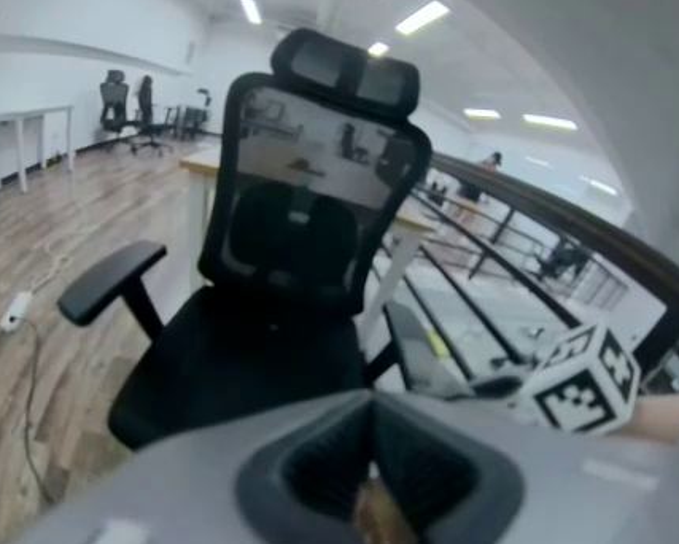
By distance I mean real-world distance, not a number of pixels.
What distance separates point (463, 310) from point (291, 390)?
179.8 cm

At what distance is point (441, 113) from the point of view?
477.9cm

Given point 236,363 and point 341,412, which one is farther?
point 236,363

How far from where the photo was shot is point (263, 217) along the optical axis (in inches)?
22.18

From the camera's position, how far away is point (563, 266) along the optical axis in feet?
9.390

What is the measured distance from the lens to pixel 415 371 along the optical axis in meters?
0.268

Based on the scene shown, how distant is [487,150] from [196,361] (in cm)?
660.2

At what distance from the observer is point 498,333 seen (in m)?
0.581

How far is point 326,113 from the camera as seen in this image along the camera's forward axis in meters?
0.504

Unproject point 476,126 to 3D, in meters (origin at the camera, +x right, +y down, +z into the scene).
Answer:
(3.353, -3.712, 4.886)

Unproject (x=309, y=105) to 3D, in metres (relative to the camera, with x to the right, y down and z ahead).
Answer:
(-0.078, -0.388, 0.497)

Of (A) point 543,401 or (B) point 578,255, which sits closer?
(A) point 543,401

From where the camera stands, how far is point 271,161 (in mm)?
529

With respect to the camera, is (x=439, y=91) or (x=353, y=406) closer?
(x=353, y=406)

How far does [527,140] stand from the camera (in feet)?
12.932

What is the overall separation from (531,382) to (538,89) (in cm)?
543.7

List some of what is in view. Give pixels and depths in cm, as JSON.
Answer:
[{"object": "chair", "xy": [290, 234], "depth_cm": 58.2}]

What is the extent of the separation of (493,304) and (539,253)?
74.66 inches
